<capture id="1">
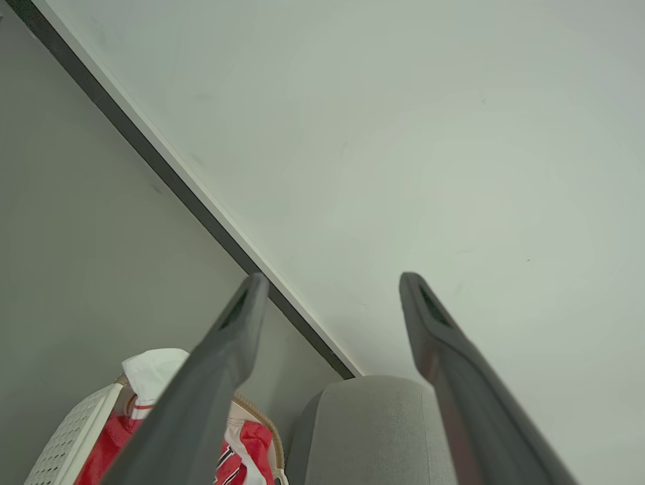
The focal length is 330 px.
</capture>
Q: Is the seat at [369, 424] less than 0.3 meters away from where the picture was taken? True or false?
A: False
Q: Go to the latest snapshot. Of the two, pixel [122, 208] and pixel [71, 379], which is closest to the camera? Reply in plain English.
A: Going with pixel [71, 379].
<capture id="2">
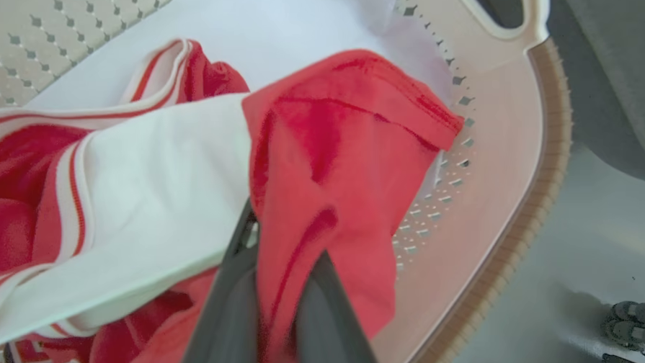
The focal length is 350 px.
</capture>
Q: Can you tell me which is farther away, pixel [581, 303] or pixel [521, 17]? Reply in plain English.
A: Pixel [581, 303] is further away.
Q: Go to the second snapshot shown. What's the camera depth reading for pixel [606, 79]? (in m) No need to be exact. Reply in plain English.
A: I'd estimate 0.27 meters.
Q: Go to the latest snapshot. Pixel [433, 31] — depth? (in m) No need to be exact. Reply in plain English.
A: Depth: 0.21 meters.
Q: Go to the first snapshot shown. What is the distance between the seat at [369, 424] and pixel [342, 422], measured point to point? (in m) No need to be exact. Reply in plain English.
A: Close to 0.06 meters.
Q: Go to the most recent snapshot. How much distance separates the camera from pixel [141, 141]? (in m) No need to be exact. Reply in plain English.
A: Its depth is about 0.14 meters.
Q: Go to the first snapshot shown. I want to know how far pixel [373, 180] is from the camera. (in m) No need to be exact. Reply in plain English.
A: Maybe 0.65 meters.
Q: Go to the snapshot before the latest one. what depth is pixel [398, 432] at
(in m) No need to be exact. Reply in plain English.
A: 0.56 meters from the camera.
